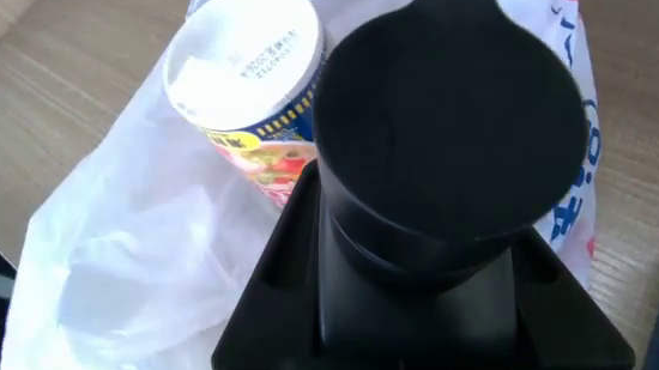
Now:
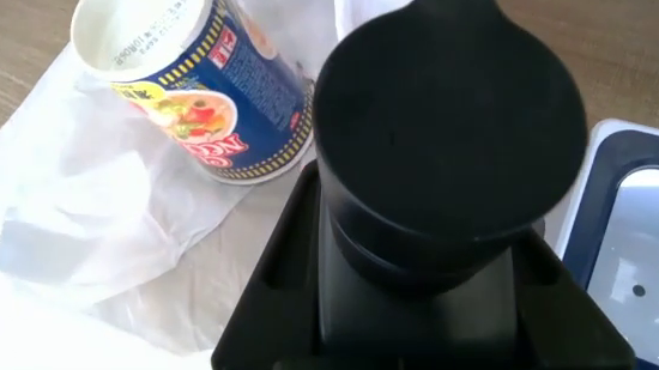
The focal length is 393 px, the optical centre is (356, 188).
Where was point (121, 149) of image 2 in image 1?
[189, 183]
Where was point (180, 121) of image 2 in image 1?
[266, 169]
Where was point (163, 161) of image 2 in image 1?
[229, 196]
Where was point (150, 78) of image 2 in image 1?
[248, 129]
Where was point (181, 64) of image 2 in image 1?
[283, 115]
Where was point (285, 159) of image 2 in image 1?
hidden
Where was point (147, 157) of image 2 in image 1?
[214, 193]
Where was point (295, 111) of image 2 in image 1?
hidden
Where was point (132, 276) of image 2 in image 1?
[191, 321]
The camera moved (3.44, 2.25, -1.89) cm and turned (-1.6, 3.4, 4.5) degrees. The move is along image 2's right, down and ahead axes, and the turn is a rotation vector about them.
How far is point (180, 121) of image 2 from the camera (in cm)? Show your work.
Match in image 1: (266, 169)
Lens distortion: small
Corrected for the turn = (266, 169) rotated by (1.6, -3.4, -4.5) degrees = (239, 166)
Disparity in x = 239 - 180 = 59 px
Pixels from centre = 239 - 356 = -117 px
Depth = (focal length * move right - pixels from centre * move ahead) / disparity = (393 * 3.44 - (-117) * (-1.89)) / 59 = (1351.92 - 221.13) / 59 = 1130.79 / 59 = 19.2 cm
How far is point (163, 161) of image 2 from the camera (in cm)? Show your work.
Match in image 1: (229, 196)
Lens distortion: small
Corrected for the turn = (229, 196) rotated by (1.6, -3.4, -4.5) degrees = (203, 196)
Disparity in x = 203 - 163 = 40 px
Pixels from centre = 203 - 356 = -153 px
Depth = (focal length * move right - pixels from centre * move ahead) / disparity = (393 * 3.44 - (-153) * (-1.89)) / 40 = (1351.92 - 289.17) / 40 = 1062.75 / 40 = 26.6 cm
